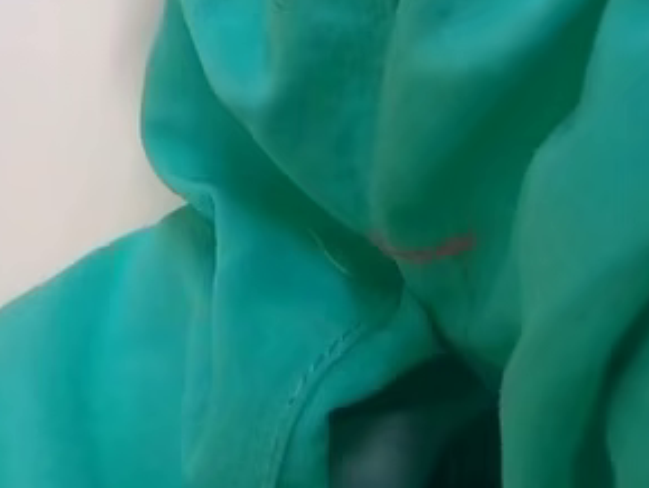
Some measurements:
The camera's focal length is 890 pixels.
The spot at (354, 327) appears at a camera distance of 9.3 centimeters.
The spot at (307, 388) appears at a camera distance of 9.1 centimeters.
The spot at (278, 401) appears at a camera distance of 9.2 centimeters.
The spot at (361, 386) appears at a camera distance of 9.1 centimeters.
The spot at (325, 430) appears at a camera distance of 9.1 centimeters.
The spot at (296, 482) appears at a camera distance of 9.0 centimeters.
